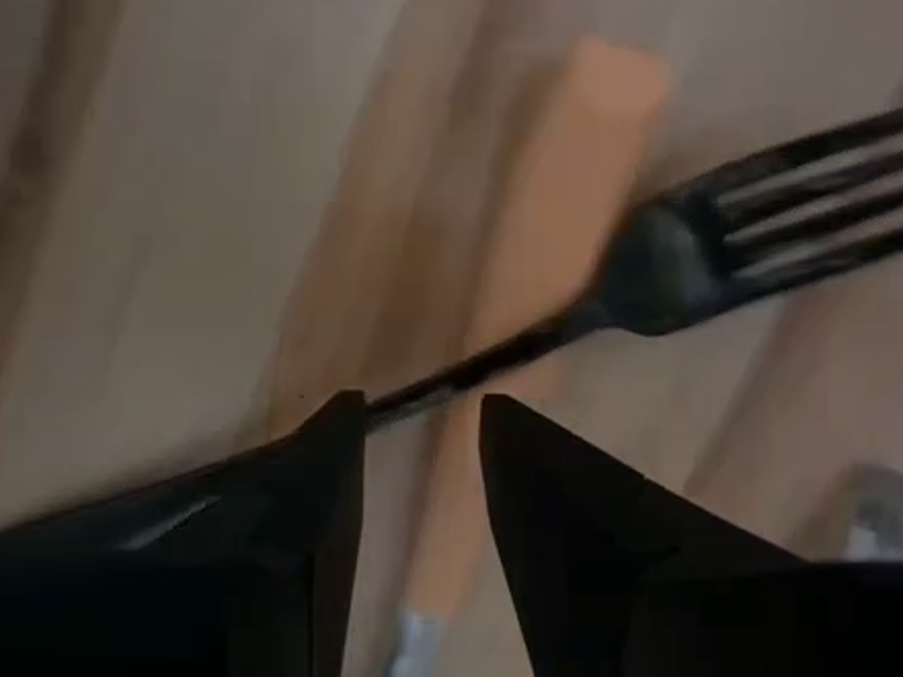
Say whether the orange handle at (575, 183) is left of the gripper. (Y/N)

N

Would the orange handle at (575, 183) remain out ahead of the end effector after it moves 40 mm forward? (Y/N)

N

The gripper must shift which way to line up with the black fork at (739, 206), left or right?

right

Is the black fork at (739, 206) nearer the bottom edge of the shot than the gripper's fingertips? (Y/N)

N

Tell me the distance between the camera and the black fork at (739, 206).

117 mm

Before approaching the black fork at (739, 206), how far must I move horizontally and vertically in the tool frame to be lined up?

right: 54 mm, up: 34 mm

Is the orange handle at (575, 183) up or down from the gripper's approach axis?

up

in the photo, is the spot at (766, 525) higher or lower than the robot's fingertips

lower

